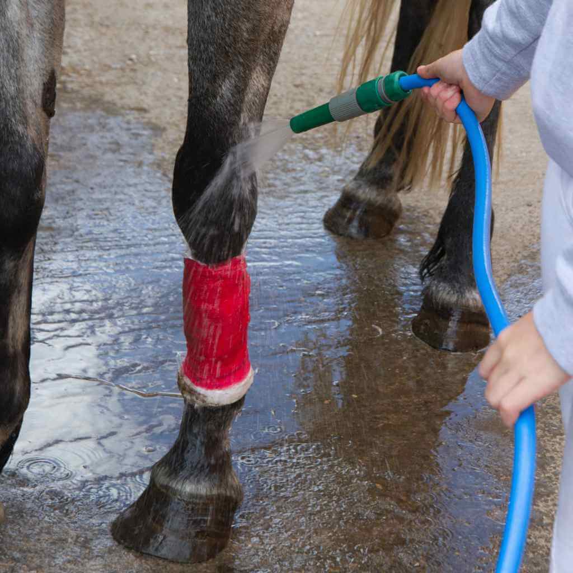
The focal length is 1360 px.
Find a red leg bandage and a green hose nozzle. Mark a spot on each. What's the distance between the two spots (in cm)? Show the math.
Red leg bandage: pixel (216, 332), depth ≈ 177.2 cm
Green hose nozzle: pixel (353, 102), depth ≈ 171.6 cm
Difference across the image ≈ 33.9 cm
Depth difference = 177.2 - 171.6 = 5.6 cm
Total distance = √(difference across the image² + depth difference²) = √(33.9² + 5.6²) = 34.4 cm
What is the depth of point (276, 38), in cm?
170.5
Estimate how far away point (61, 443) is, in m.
2.005
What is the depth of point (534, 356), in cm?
129.4
